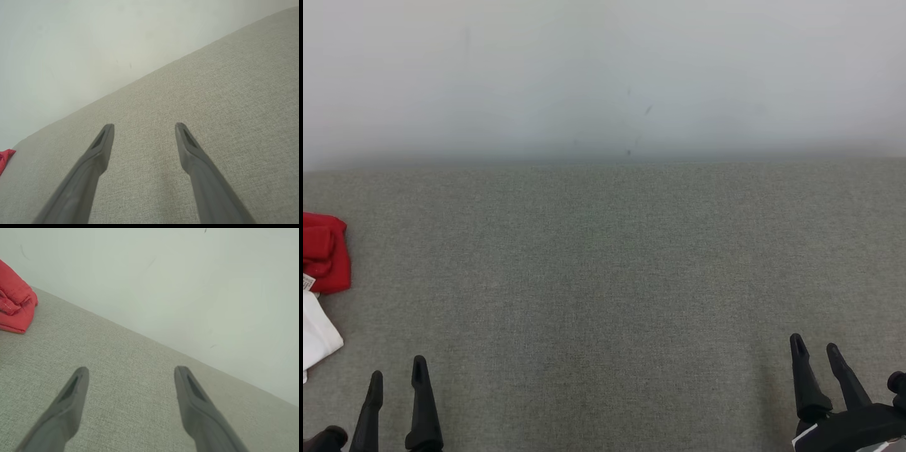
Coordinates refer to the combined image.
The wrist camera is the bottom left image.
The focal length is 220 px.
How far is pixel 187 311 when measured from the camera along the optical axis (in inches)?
24.89

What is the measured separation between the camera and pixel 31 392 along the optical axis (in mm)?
210

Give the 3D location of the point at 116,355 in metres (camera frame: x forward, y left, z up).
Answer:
(0.339, 0.052, -0.025)

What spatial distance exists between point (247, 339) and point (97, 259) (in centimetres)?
48.7

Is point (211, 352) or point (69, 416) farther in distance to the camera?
point (211, 352)

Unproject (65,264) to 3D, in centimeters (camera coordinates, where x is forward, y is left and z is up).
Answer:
(58.5, 22.8, 20.5)

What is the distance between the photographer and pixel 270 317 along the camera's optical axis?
636mm

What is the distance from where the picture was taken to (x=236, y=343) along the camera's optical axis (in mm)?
666

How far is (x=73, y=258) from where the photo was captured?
0.580m

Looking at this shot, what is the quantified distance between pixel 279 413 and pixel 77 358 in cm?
41.0

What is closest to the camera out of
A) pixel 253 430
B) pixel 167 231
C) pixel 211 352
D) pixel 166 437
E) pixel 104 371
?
pixel 166 437

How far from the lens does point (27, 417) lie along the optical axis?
0.186 meters

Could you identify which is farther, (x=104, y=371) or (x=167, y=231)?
(x=167, y=231)

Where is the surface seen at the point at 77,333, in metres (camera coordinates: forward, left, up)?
(0.345, 0.118, 0.010)

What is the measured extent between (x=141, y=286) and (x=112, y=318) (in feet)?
0.412

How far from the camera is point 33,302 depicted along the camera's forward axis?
0.331 metres

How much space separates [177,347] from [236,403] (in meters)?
0.308

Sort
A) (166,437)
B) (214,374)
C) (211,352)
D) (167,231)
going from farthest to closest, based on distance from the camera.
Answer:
(211,352), (167,231), (214,374), (166,437)

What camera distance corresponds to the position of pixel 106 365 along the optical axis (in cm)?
30.5

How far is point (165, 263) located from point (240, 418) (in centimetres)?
41.9

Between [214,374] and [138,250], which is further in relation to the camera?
[138,250]

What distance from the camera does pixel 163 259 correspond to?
58.2 cm

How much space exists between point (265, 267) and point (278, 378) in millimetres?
353
